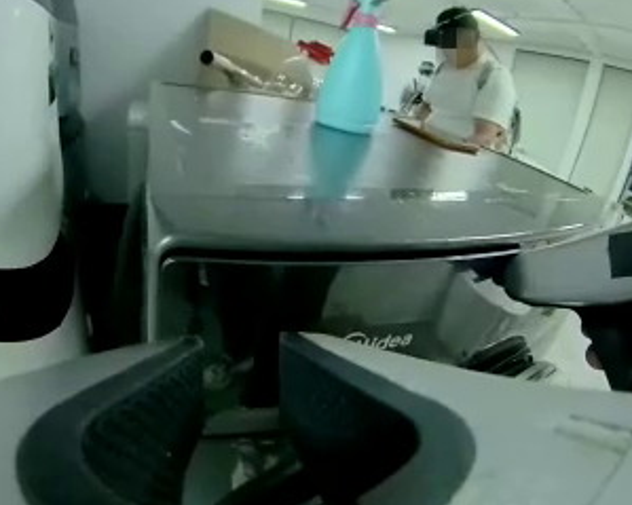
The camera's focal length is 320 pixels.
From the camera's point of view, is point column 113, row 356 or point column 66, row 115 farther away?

Farther: point column 66, row 115

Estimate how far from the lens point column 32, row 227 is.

Around 25.6 cm.

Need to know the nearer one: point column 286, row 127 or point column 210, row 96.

Going with point column 286, row 127.

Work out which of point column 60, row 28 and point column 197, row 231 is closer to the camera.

Point column 197, row 231 sits closer.

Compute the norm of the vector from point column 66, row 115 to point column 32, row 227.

Roughly 75.2 cm in a straight line.

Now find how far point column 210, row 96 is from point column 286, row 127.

~19.3 cm

